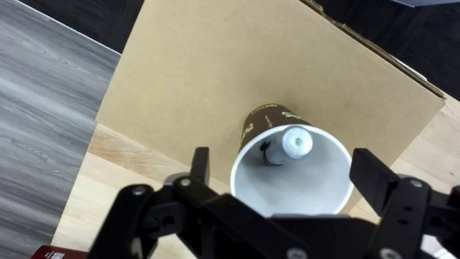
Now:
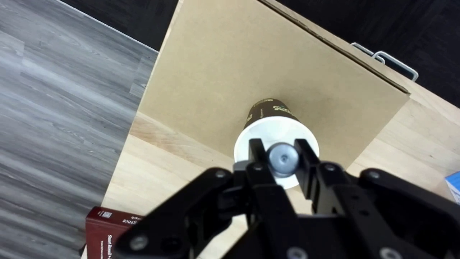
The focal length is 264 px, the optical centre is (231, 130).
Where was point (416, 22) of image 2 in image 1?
[400, 35]
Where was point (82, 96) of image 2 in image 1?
[46, 109]
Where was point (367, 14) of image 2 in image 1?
[352, 26]
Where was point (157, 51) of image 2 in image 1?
hidden
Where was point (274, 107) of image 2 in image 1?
[284, 113]
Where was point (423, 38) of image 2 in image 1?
[407, 51]
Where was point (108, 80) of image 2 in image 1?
[76, 91]
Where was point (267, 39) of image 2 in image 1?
[271, 24]
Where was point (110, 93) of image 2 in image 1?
[79, 105]
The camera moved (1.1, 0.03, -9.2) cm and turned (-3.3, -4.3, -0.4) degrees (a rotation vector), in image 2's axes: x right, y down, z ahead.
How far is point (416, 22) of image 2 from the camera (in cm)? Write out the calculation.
Match in image 1: (400, 35)
Lens distortion: small
With the camera's turn undone = (400, 35) rotated by (3.3, 4.3, 0.4) degrees = (435, 13)
Shift in x = 435 − 416 = 19 px
Pixels from centre = 435 − 231 = 204 px
Depth = (focal length × move right − pixels from centre × move ahead) ÷ shift = (264 × 1.1 − 204 × (-9.2)) ÷ 19 = (290.4 − (-1876.8)) ÷ 19 = 2167.2 ÷ 19 = 114.1 cm
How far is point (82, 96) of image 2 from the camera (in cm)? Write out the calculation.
Match in image 1: (46, 109)
Lens distortion: small
With the camera's turn undone = (46, 109) rotated by (3.3, 4.3, 0.4) degrees = (73, 94)
Shift in x = 73 − 82 = -9 px, too small to triangulate
Estimated depth ≈ 138.7 cm
